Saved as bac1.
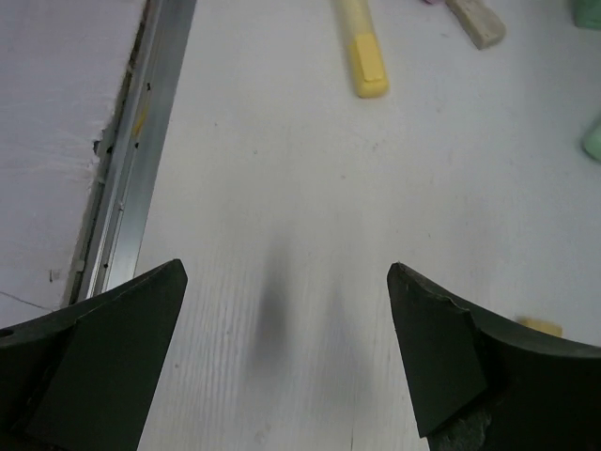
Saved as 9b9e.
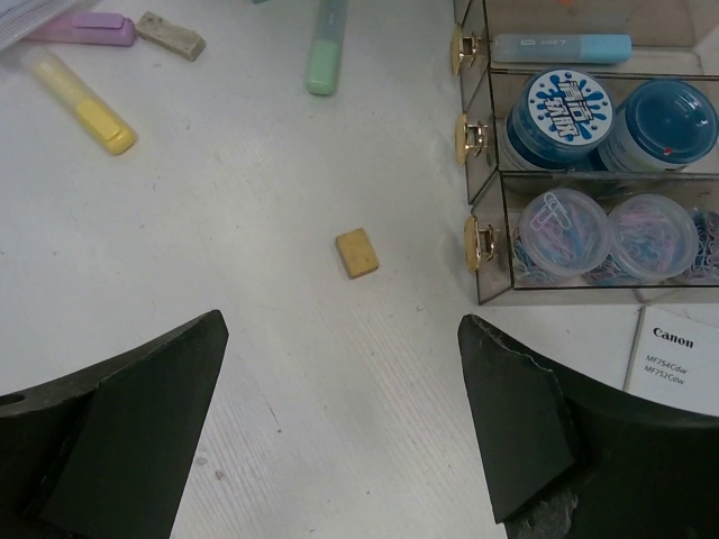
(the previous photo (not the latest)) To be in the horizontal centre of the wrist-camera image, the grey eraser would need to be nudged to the left.
